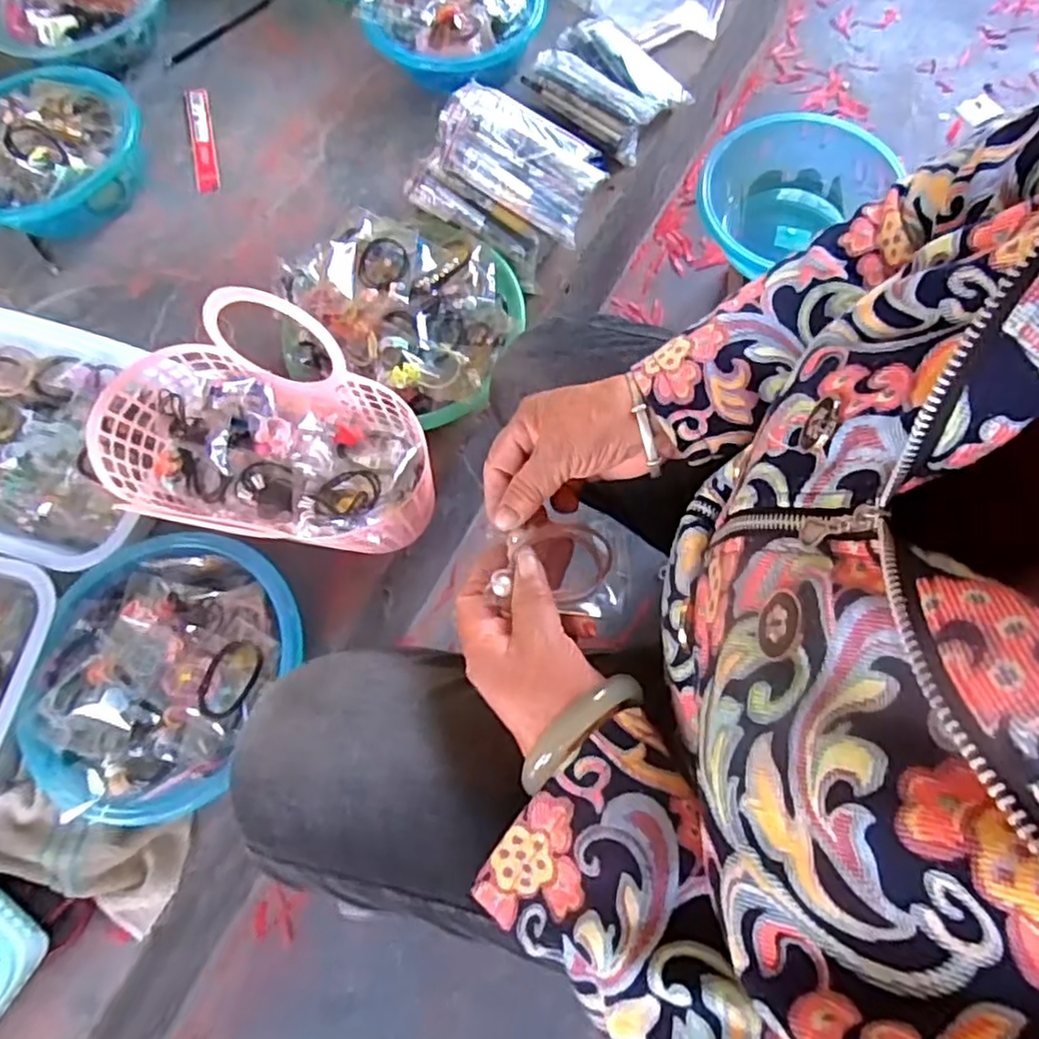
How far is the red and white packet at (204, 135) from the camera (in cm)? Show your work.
Edge pixels: (196, 89), (209, 193)
Actual size ≈ 13.5 cm
Apparent size = √((209 − 196)² + (193 − 89)²) = 105 px
Focal length ≈ 680 px
Depth = focal length × actual size ÷ apparent size = 680 × 13.5 ÷ 105 = 87.4 cm
